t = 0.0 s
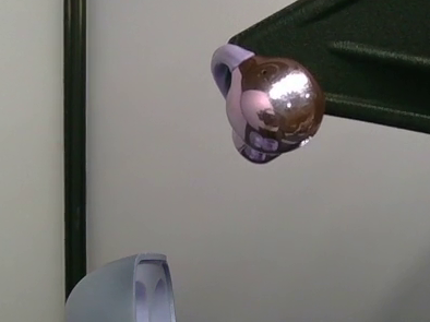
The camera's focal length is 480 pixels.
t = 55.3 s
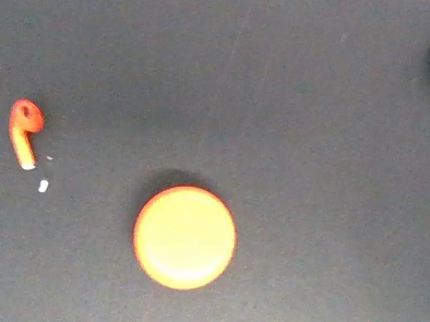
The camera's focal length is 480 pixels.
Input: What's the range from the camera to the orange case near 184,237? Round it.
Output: Around 9 inches.
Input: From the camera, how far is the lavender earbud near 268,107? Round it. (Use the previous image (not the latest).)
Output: Around 3 inches.
